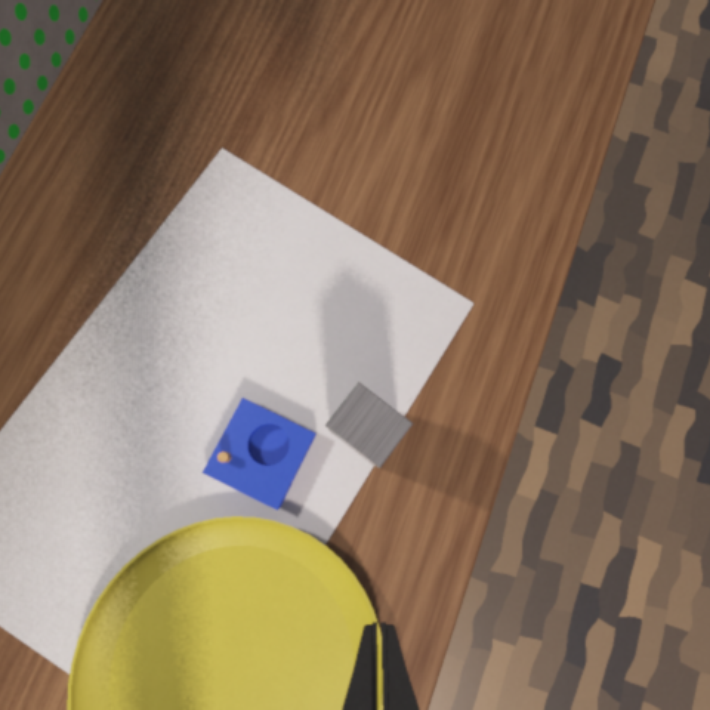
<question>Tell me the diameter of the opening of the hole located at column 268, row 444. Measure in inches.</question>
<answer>1.3 inches.</answer>
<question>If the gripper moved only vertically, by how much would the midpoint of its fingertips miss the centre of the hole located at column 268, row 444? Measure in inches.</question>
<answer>3.6 inches.</answer>
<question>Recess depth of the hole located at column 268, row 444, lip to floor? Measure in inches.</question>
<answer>0.4 inches.</answer>
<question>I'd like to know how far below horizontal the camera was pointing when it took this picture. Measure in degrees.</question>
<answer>79°.</answer>
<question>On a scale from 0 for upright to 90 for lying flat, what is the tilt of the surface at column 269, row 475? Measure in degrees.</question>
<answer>90°.</answer>
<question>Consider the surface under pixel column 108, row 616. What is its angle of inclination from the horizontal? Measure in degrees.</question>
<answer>28°.</answer>
